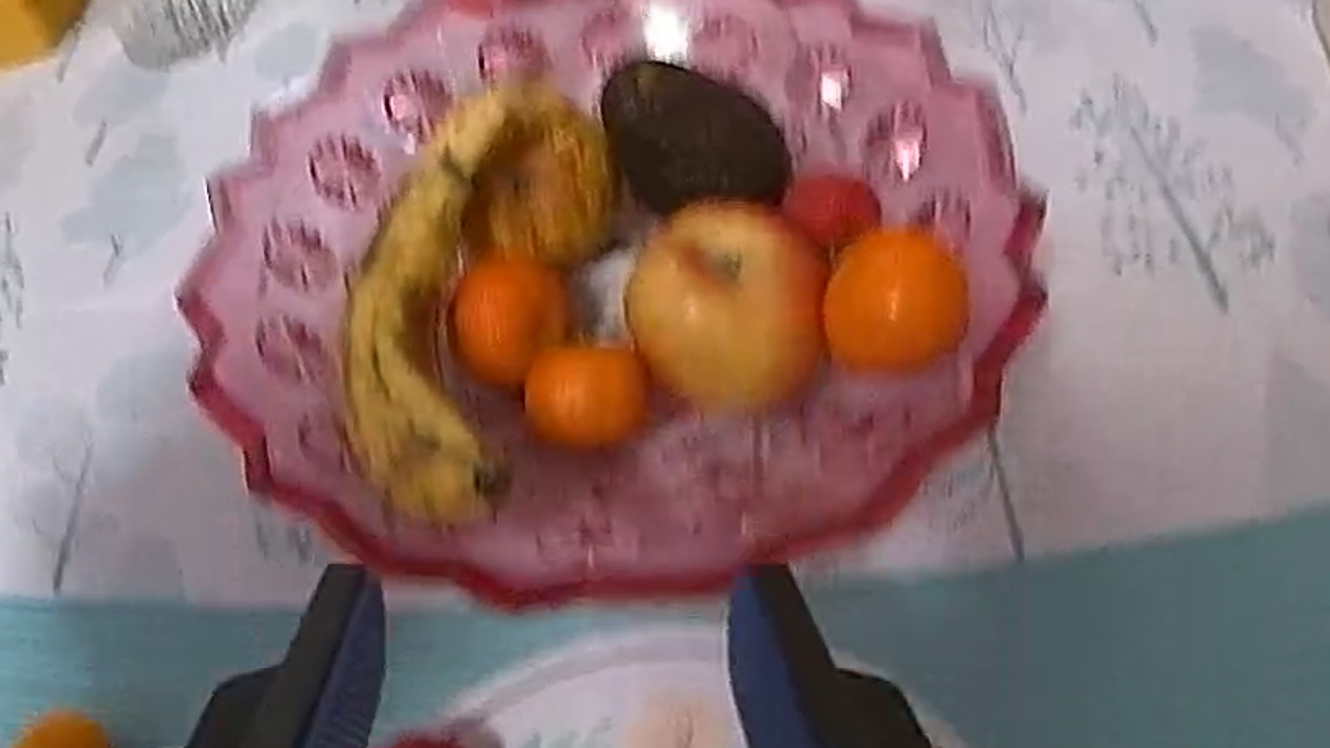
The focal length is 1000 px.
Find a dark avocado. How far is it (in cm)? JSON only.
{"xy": [691, 139], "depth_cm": 31.8}
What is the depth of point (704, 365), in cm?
28.9
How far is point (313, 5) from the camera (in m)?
0.521
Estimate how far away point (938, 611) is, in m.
0.278
